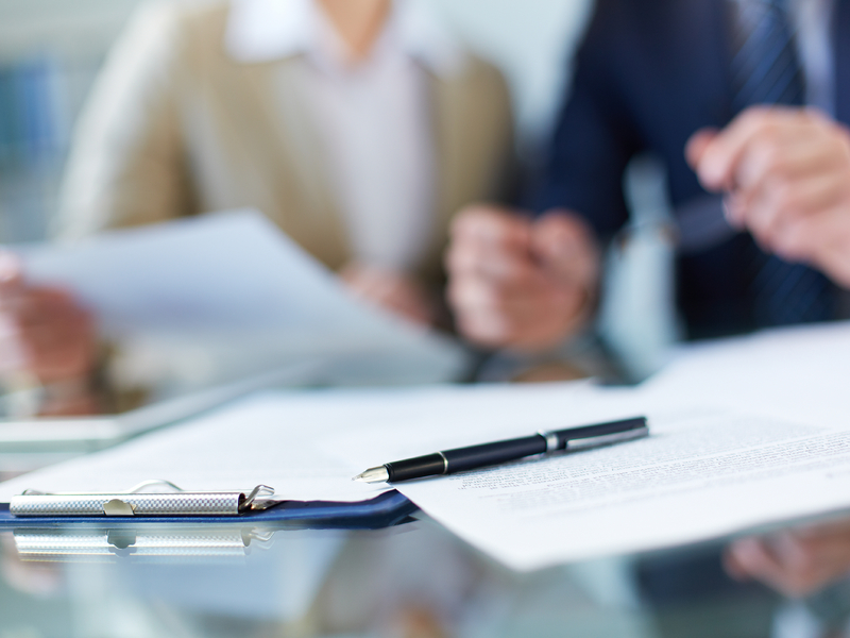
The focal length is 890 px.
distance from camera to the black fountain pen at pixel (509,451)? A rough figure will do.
approximately 35 cm
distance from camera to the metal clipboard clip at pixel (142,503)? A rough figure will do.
approximately 32 cm
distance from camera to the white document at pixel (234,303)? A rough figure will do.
approximately 59 cm
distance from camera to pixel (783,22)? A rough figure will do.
approximately 79 cm
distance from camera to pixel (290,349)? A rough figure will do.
approximately 65 cm
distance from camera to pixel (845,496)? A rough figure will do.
approximately 30 cm
